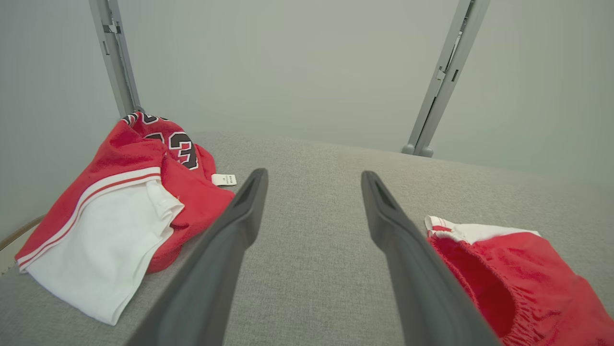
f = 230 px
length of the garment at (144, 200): 22.2 cm.
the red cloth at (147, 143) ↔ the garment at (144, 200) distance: 6.9 cm.
